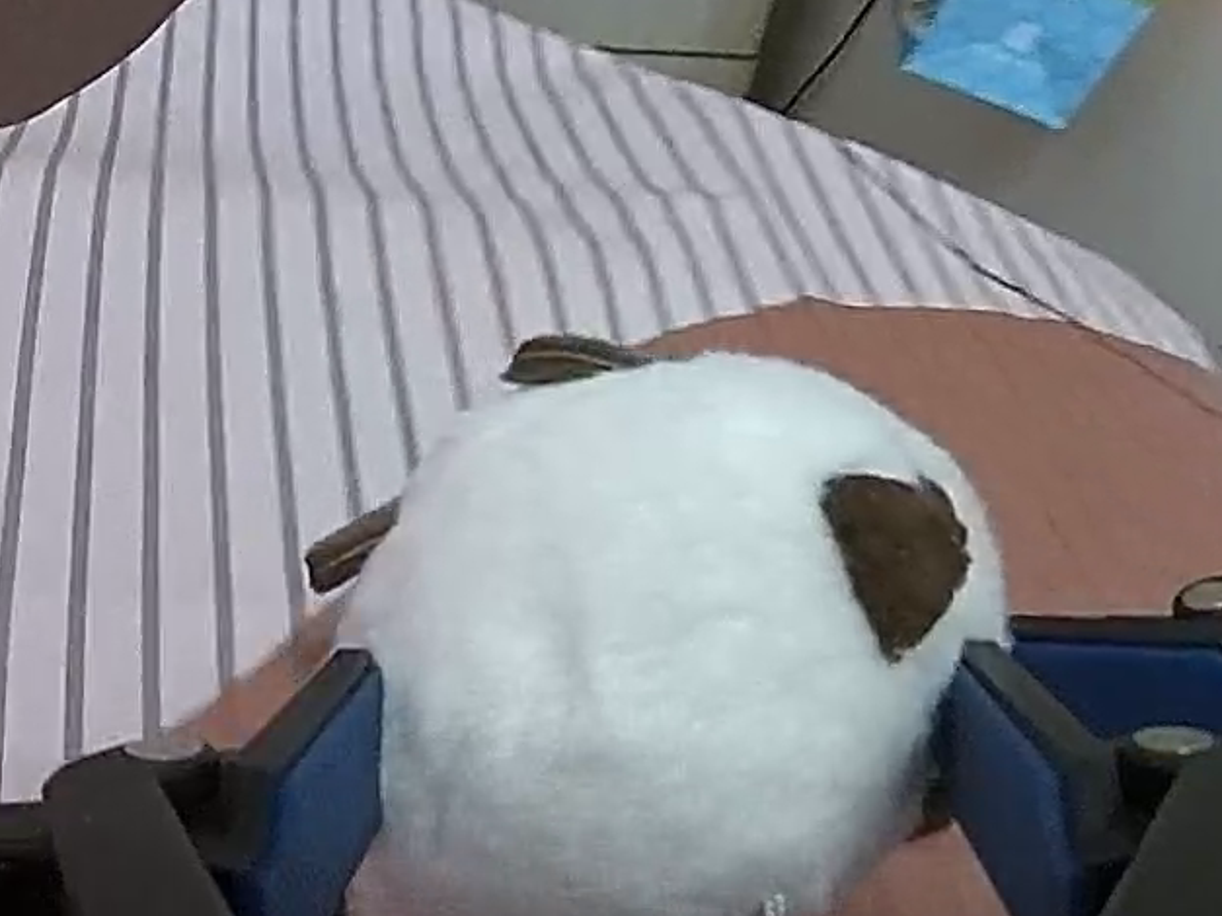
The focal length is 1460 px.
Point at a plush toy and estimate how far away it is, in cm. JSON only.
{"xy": [661, 640], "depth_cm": 13.3}
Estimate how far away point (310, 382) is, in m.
0.28
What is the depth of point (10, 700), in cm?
20.6
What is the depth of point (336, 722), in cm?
12.6
